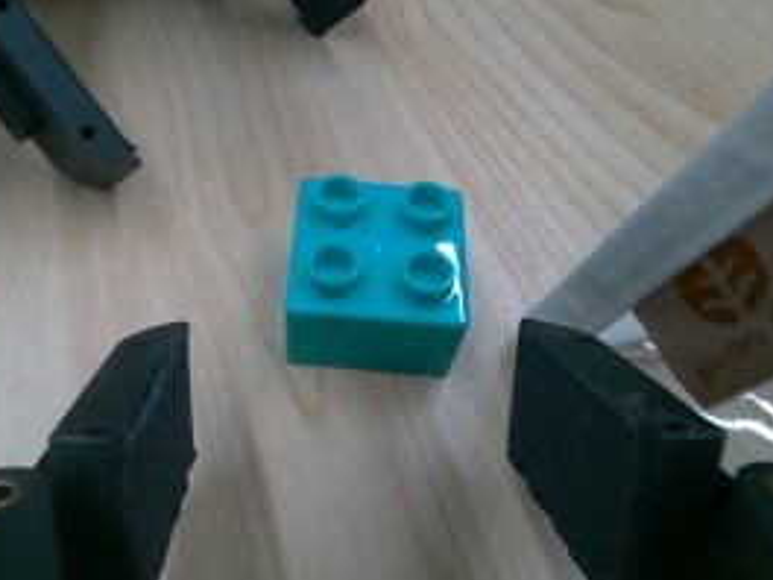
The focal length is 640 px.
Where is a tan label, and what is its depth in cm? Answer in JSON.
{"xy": [771, 294], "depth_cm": 7.8}
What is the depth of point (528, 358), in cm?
8.8
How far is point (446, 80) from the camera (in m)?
0.171
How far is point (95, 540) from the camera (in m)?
0.066
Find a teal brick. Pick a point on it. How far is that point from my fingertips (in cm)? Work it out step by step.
Where the fingertips would meet: pixel (348, 359), depth ≈ 11.2 cm
Teal brick: pixel (379, 273), depth ≈ 11.1 cm
Ahead = object depth - fingertip depth = 11.1 - 11.2 = -0.1 cm
Right of the fingertips ≈ 0.5 cm
Down from the fingertips ≈ -1.5 cm
Straight-line distance = √(ahead² + right² + down²) = √((-0.1)² + 0.5² + (-1.5)²) = 1.6 cm
